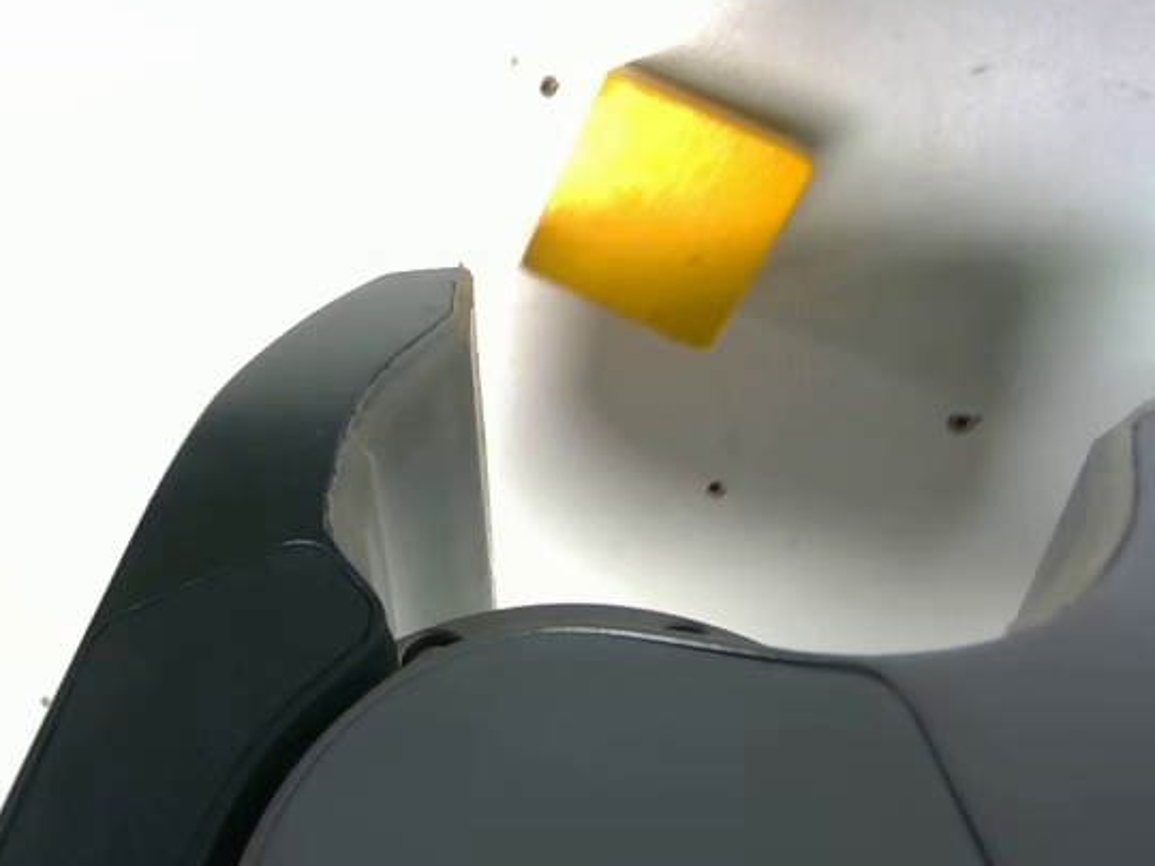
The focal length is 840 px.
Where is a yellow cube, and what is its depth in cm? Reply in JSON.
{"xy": [668, 206], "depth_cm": 15.1}
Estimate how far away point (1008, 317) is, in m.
0.18
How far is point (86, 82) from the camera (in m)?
0.22
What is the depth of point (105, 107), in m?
0.22
